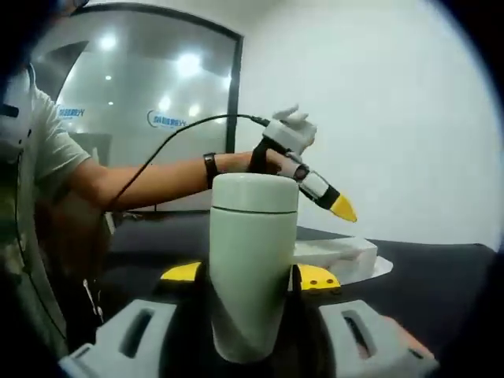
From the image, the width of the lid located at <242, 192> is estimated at 0.020 m.
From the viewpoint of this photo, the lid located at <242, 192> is 0.087 m away.
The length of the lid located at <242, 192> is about 0.052 m.
